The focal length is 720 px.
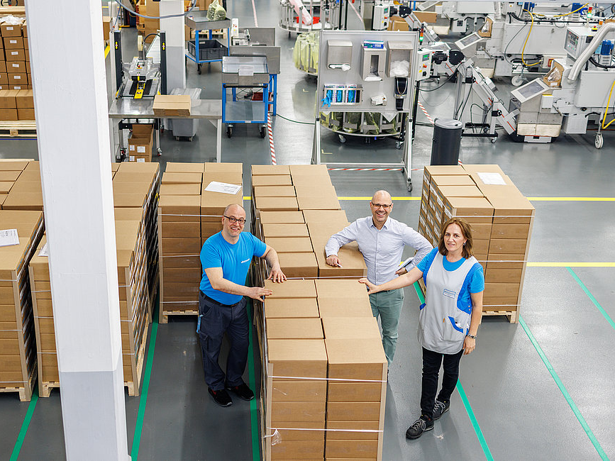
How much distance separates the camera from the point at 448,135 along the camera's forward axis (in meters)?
11.2

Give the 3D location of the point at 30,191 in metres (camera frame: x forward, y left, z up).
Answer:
(7.48, 2.92, 0.42)

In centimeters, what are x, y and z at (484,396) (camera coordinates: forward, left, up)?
(683, -165, -155)

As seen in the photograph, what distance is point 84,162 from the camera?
172 inches

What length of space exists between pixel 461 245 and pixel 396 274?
3.83 ft

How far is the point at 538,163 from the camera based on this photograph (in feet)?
41.4

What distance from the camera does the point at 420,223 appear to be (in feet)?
30.0

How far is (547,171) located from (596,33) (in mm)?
2578

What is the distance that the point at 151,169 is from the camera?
8.35 m

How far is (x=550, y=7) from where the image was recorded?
18.9 m

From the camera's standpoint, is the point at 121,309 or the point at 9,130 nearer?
the point at 121,309

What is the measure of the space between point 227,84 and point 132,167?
14.1 feet

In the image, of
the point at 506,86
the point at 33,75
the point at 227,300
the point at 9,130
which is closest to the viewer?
the point at 33,75

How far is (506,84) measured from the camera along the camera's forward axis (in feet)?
56.9

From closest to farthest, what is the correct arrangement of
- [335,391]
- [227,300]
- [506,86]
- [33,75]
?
[33,75] → [335,391] → [227,300] → [506,86]

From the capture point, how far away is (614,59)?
44.1 feet

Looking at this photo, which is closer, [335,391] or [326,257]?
[335,391]

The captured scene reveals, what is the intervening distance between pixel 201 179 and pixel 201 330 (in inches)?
89.2

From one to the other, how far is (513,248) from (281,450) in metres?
3.66

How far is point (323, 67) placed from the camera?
11.3 m

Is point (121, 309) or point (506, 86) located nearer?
point (121, 309)

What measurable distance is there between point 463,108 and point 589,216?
3.68 m

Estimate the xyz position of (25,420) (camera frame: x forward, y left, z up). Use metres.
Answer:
(6.17, 2.46, -1.65)
